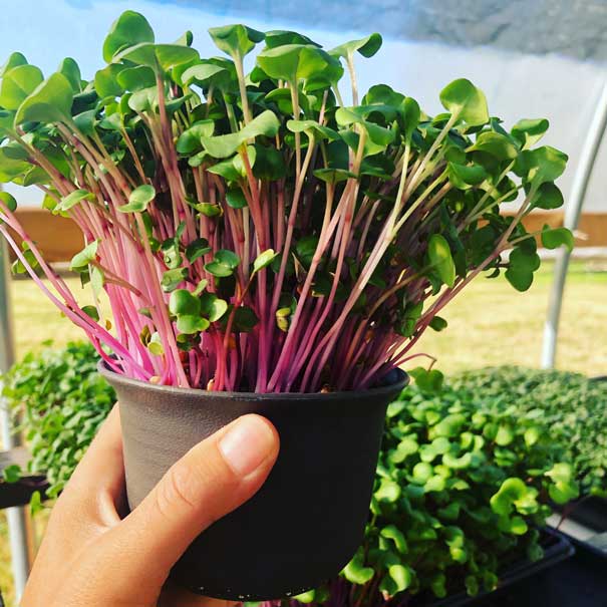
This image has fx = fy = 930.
Question: Does the pot rim at (254, 396) lie beyond 500mm of the camera?
A: Yes
B: No
Answer: B

Question: Does the green leaf at (160, 55) lie beyond 600mm of the camera?
A: No
B: Yes
Answer: A

Question: Does the black plastic pot at (286, 501) lie beyond 590mm of the camera?
A: No
B: Yes
Answer: A

Question: Does pixel (142, 442) lie beyond 200mm of the camera?
A: No
B: Yes
Answer: B

Question: Does pixel (100, 451) lie beyond 300mm of the camera?
A: No
B: Yes
Answer: B

Question: Does pixel (179, 520) lie beyond 500mm of the camera?
A: Yes
B: No
Answer: B

Question: Give me the range from the camera to pixel (322, 502).
A: 306mm
B: 476mm
Answer: A

